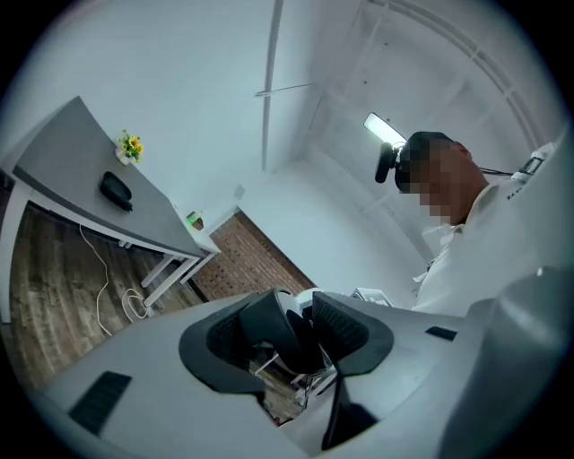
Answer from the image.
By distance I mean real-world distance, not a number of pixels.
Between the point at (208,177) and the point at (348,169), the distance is 2.12 meters.
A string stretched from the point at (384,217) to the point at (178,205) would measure 3.24 meters.
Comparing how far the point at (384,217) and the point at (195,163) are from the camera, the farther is the point at (384,217).
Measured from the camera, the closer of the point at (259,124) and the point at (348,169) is the point at (259,124).
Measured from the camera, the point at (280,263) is 2.09 meters away.
